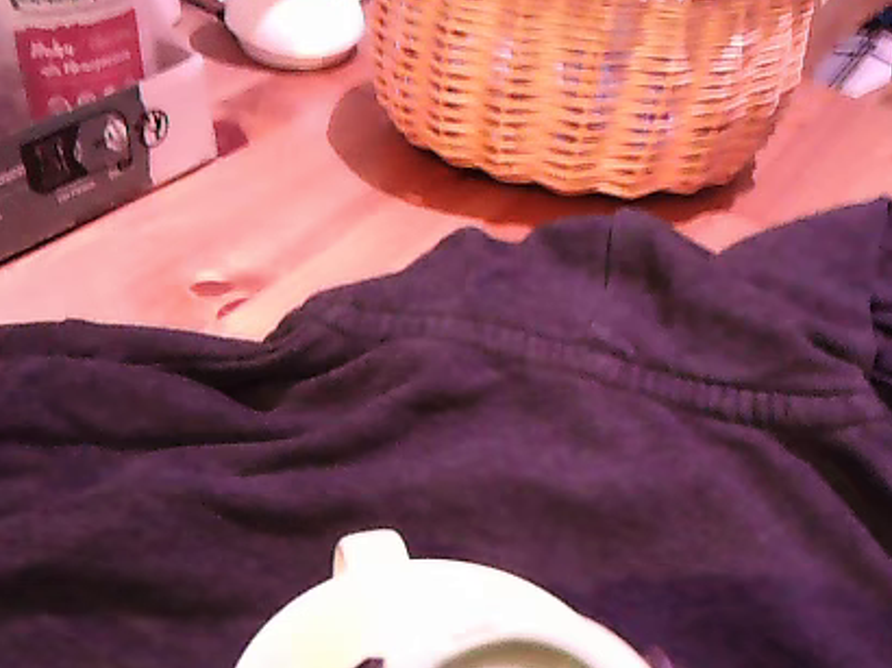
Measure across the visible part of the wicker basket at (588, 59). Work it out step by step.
Real span ≈ 21.4 cm
Edges: (373, 68), (801, 68)
Apparent span = 801 - 373 = 428 px
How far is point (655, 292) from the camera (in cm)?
36.3
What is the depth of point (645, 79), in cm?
44.8
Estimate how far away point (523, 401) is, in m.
0.335
